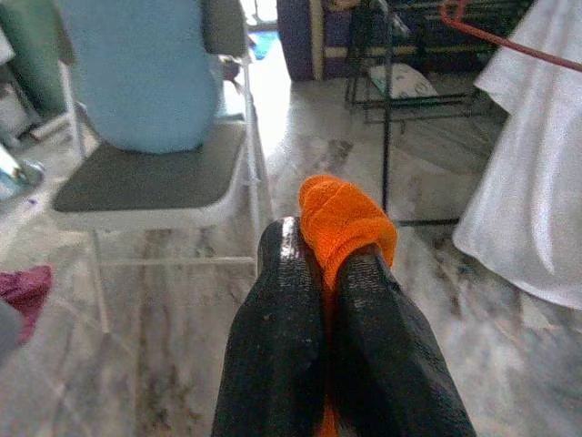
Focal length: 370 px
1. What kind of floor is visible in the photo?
A shiny, marble-like floor
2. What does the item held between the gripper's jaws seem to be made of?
It seems to be made of soft orange fabric.
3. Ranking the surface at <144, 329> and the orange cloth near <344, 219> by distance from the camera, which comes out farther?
the surface at <144, 329>
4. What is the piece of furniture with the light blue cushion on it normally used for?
Sitting on
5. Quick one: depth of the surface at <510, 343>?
about 88.9 cm
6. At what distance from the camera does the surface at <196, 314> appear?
about 98.5 cm
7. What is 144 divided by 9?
144 divided by 9 is 16.
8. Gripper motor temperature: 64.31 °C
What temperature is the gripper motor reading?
64.31 °C
